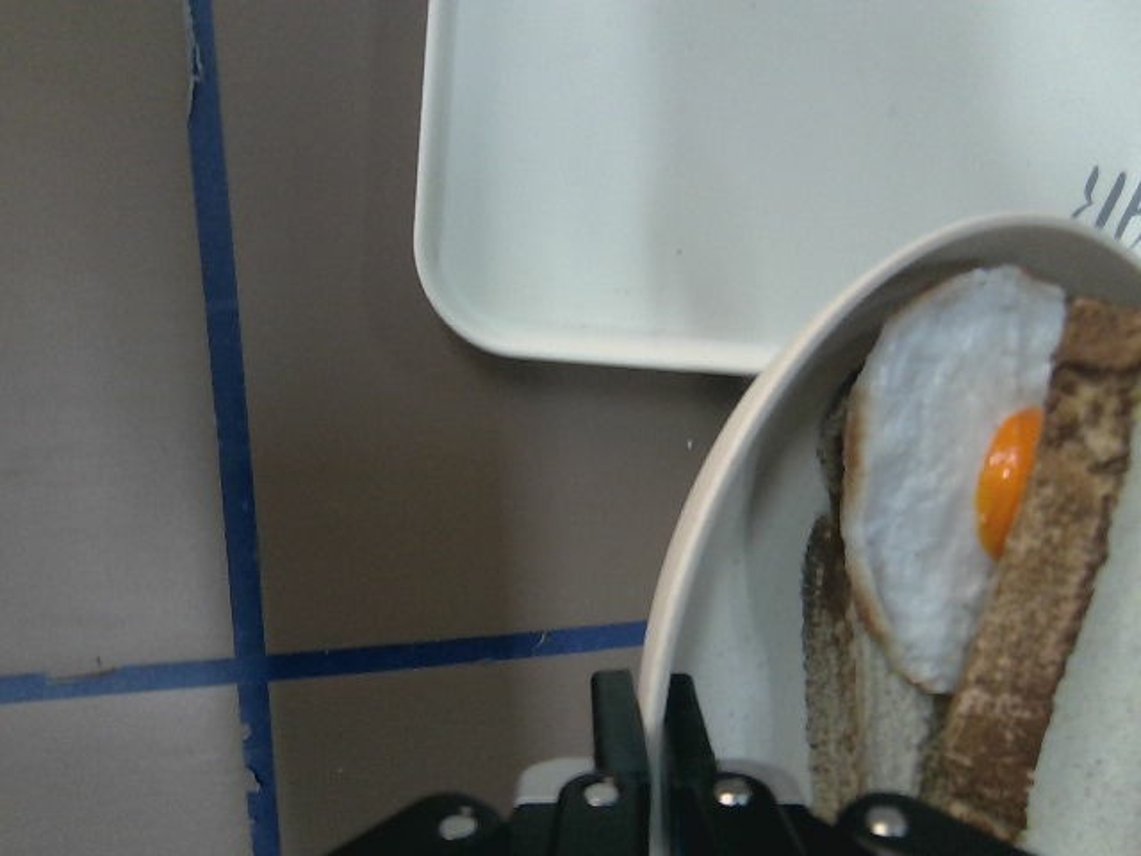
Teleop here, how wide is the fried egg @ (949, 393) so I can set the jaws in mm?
36 millimetres
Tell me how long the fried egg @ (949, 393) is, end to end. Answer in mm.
83 millimetres
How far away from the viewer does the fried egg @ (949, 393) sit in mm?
172 millimetres
